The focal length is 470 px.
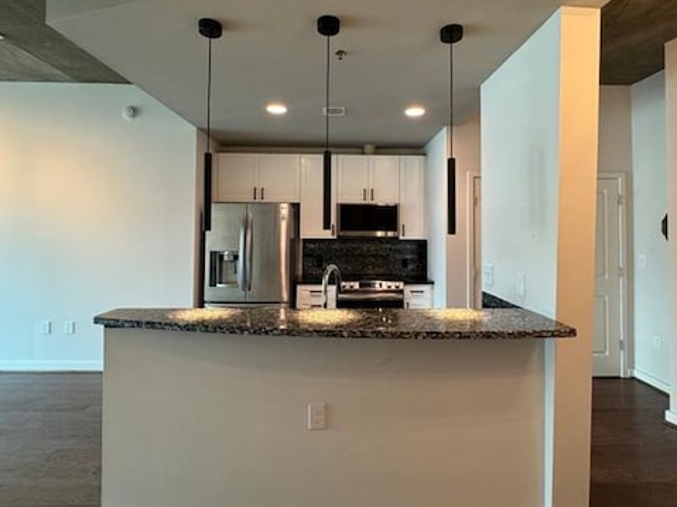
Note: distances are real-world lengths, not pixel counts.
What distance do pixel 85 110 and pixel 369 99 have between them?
2989mm

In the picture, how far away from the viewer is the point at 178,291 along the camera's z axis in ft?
15.6

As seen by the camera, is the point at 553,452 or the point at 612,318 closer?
the point at 553,452

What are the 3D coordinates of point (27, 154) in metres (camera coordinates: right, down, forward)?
(-3.08, -0.99, 4.66)

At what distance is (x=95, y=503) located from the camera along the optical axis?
253cm

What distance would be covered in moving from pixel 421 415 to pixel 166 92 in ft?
9.29

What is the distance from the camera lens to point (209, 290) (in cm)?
476

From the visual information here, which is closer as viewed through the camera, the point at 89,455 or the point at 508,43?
the point at 508,43

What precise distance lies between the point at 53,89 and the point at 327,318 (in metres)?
4.14

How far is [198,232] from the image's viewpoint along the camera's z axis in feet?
15.7

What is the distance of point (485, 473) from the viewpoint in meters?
2.26

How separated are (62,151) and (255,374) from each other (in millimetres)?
3742

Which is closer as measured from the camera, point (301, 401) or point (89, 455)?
point (301, 401)

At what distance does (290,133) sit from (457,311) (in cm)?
300

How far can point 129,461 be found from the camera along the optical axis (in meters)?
2.25

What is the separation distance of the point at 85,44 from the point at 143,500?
234cm

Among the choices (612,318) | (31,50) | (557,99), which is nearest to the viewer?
(557,99)

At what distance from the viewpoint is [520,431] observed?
225cm

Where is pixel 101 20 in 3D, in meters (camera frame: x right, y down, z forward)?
(-1.15, -1.13, 2.22)

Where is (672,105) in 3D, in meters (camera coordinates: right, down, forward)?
(2.48, -1.10, 3.37)

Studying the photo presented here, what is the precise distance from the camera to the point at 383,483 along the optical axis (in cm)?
226

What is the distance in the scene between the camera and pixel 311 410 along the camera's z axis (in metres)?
2.23

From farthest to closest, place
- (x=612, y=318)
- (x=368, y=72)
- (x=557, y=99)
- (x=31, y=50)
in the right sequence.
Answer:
(x=612, y=318), (x=31, y=50), (x=368, y=72), (x=557, y=99)
